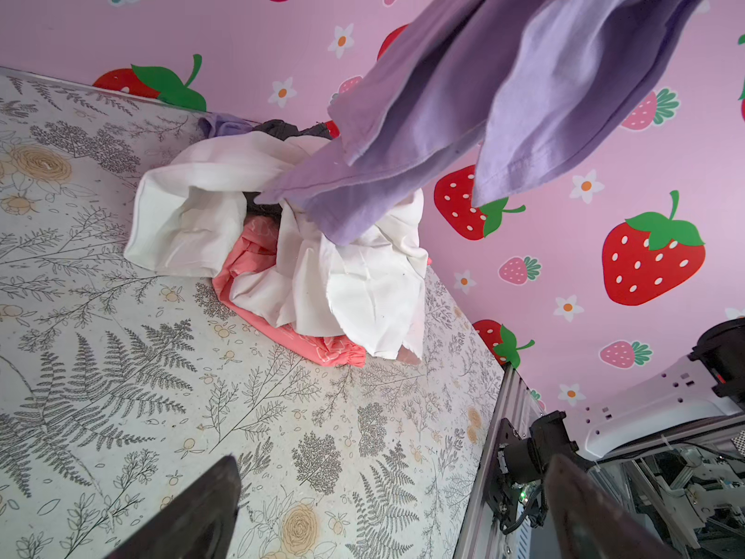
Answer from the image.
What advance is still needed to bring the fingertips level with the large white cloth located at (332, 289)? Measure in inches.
8.1 inches.
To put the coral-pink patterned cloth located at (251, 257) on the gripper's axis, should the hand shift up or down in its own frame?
Down.
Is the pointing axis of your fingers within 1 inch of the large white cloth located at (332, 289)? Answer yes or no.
No.
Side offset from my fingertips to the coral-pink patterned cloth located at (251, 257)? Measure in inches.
Left: 6.3 inches.
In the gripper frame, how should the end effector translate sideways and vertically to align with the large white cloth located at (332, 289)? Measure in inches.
Left: 2.3 inches, down: 1.7 inches.
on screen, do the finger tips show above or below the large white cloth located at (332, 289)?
Below.
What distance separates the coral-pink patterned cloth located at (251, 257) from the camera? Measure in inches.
14.1 inches.
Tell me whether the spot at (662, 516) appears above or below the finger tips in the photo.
Below.
